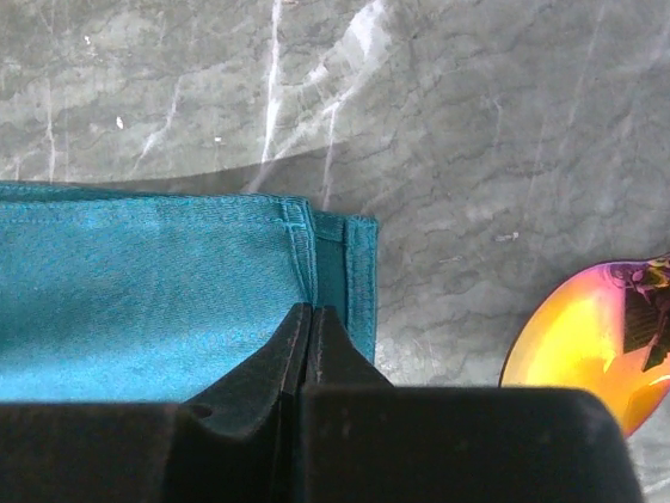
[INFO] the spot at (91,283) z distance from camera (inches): 7.2
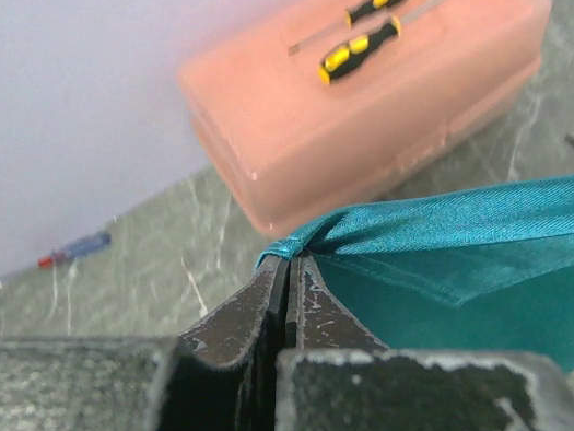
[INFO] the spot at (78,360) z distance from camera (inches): 1.4
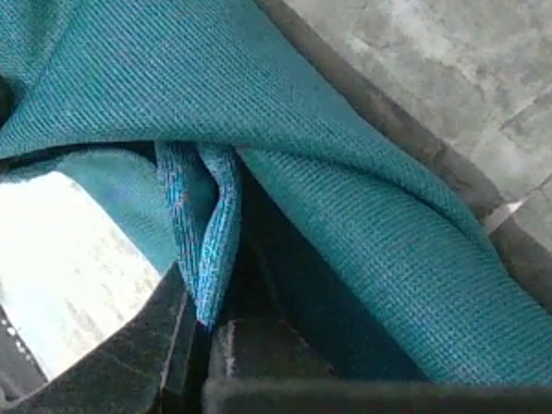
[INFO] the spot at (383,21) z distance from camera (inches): 4.0
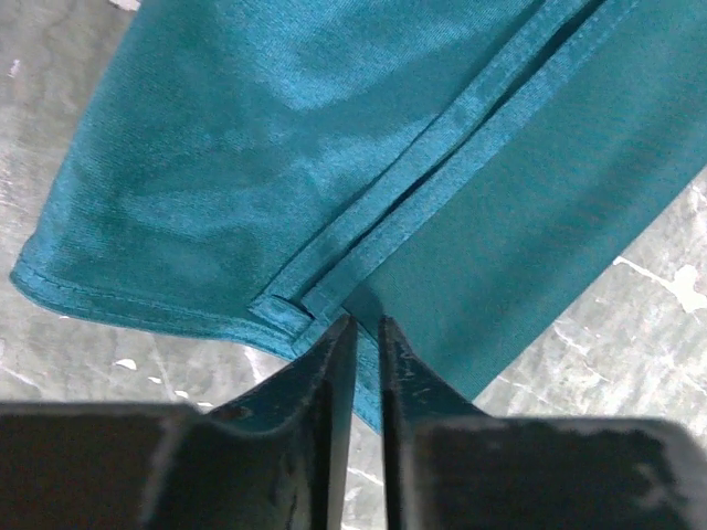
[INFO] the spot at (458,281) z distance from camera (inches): 6.0
